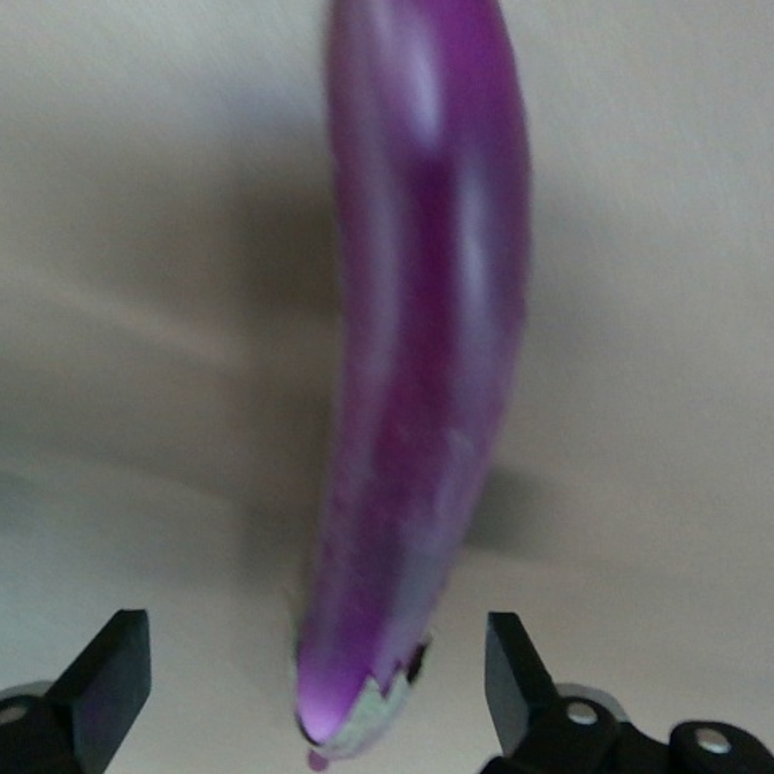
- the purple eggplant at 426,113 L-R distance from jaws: 2 cm right
